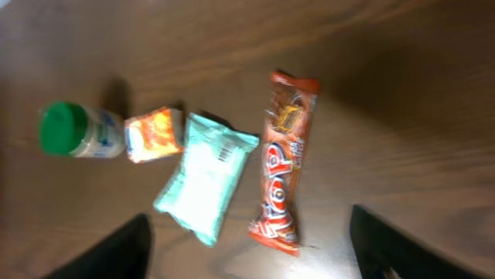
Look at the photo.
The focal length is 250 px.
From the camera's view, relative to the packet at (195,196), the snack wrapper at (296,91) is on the right.
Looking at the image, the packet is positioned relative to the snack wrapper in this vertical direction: down.
